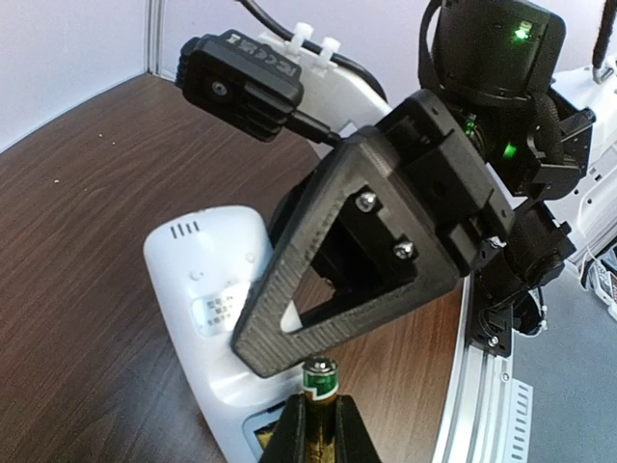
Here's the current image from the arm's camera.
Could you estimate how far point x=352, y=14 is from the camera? 427 mm.
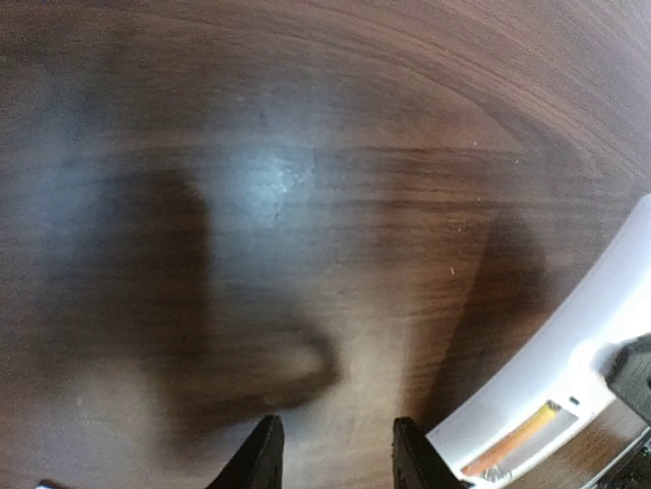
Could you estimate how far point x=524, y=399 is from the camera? 91 mm.
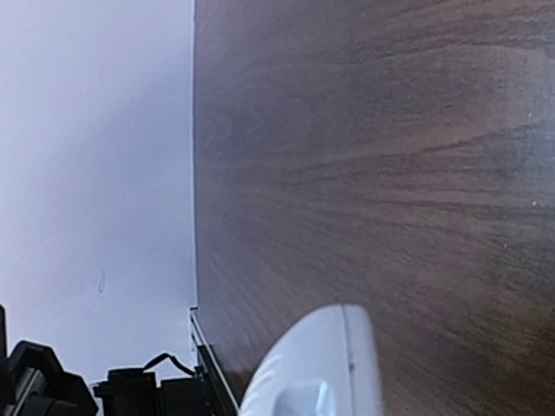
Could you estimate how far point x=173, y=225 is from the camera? 713 mm.
